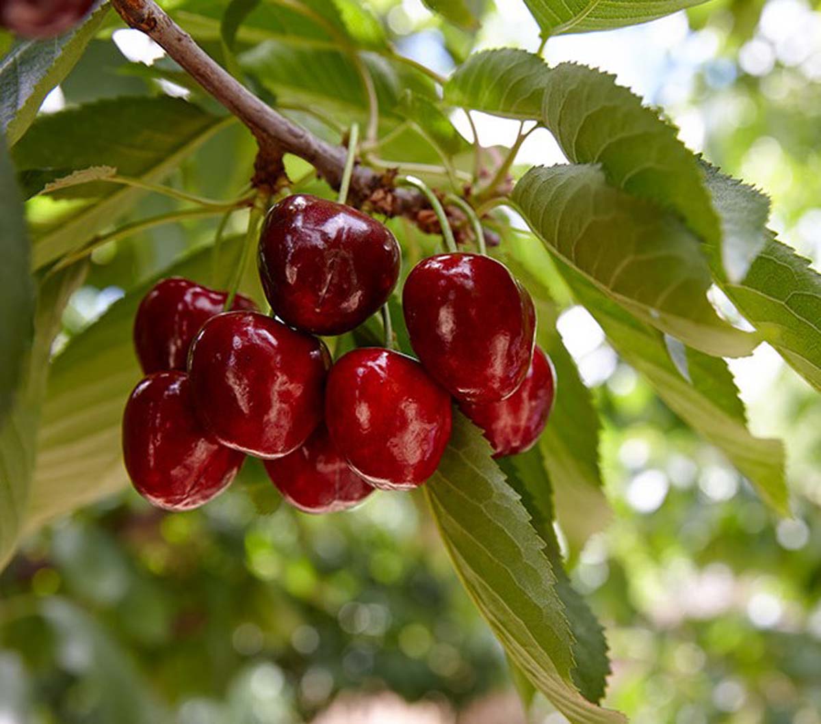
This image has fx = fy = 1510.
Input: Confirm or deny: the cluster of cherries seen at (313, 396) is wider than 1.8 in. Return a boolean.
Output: true
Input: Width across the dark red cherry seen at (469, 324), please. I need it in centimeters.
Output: ~2.7 cm
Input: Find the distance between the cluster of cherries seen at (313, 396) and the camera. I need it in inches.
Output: ~10.4 in
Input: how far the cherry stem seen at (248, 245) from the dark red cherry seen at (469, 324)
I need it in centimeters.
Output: ~6.0 cm
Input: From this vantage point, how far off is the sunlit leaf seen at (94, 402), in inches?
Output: ~14.0 in
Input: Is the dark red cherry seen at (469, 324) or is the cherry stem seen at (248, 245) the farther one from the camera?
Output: the cherry stem
